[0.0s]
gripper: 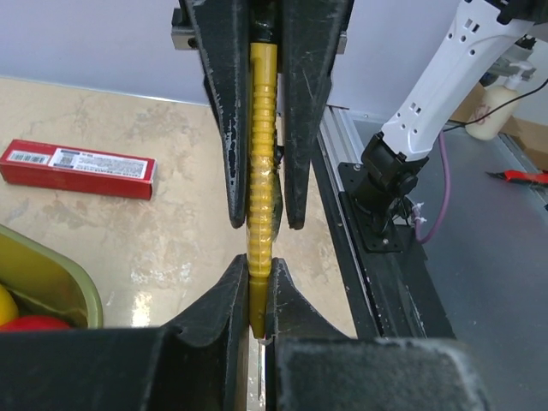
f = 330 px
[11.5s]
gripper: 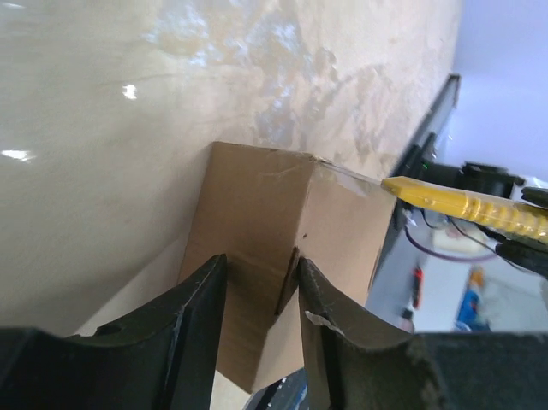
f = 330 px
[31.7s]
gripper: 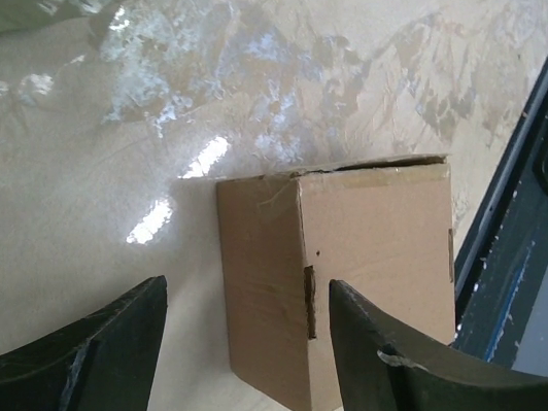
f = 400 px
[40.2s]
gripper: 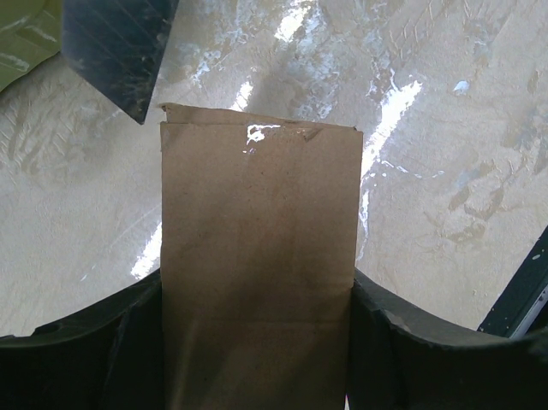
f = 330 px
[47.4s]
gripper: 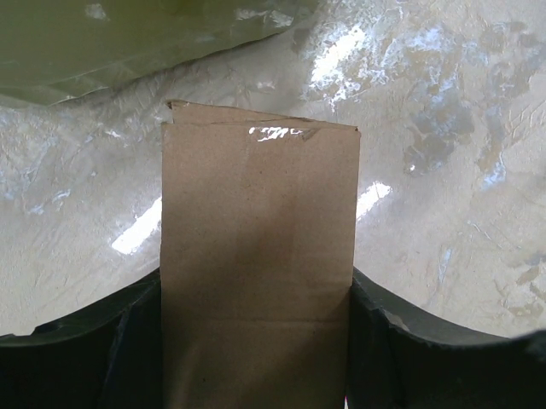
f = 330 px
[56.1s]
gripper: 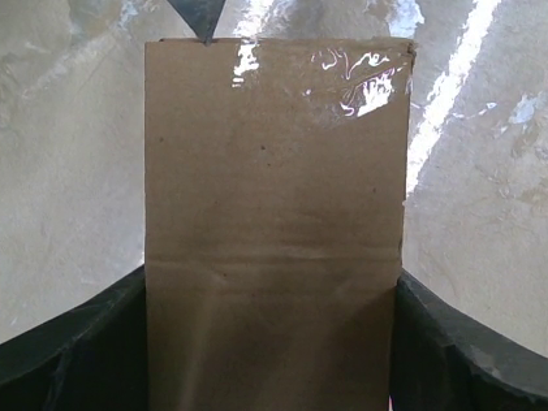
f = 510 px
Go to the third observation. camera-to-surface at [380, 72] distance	27.8 centimetres
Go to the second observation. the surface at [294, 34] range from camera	19.6 centimetres
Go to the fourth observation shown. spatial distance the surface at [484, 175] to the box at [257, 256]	19.2 centimetres
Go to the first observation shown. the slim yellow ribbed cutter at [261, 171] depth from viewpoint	11.6 centimetres
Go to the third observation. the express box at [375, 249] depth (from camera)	18.1 centimetres
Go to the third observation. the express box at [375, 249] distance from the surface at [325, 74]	11.9 centimetres
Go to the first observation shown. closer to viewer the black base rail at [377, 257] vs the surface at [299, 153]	the surface at [299, 153]
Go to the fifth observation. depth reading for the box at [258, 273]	10.4 centimetres
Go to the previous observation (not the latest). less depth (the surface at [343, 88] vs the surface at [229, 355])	the surface at [229, 355]
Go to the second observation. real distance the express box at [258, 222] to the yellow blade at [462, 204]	7.8 centimetres
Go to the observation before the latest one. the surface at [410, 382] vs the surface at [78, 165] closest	the surface at [410, 382]
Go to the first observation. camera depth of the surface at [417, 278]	52.7 centimetres
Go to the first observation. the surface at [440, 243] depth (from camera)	59.1 centimetres
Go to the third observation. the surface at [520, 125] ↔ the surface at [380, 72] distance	23.2 centimetres
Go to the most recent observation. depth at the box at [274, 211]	11.9 centimetres
